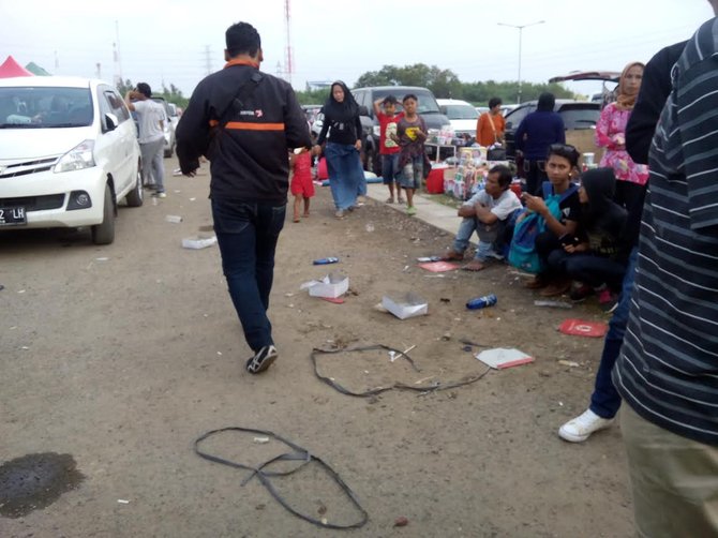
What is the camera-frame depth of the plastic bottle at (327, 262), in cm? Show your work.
Edges: (312, 263), (338, 259)
True span across the view ≈ 27.2 cm
Span in the image = √((338 - 312)² + (263 - 259)²) = 26 px
Focal length ≈ 670 px
Distance = focal length · true span / span in the image = 670 · 27.2 / 26 = 700.9 cm
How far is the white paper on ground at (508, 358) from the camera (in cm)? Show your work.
Edges: (479, 361), (529, 355)
True span across the view ≈ 32.3 cm
Span in the image = √((529 - 479)² + (361 - 355)²) = 50 px
Distance = focal length · true span / span in the image = 670 · 32.3 / 50 = 432.8 cm
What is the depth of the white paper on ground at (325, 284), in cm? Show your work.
Edges: (307, 290), (349, 283)
True span across the view ≈ 36.0 cm
Span in the image = √((349 - 307)² + (290 - 283)²) = 43 px
Distance = focal length · true span / span in the image = 670 · 36.0 / 43 = 560.9 cm
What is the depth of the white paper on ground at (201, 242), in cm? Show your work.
Edges: (181, 245), (217, 241)
True span across the view ≈ 40.9 cm
Span in the image = √((217 - 181)² + (245 - 241)²) = 36 px
Distance = focal length · true span / span in the image = 670 · 40.9 / 36 = 761.2 cm
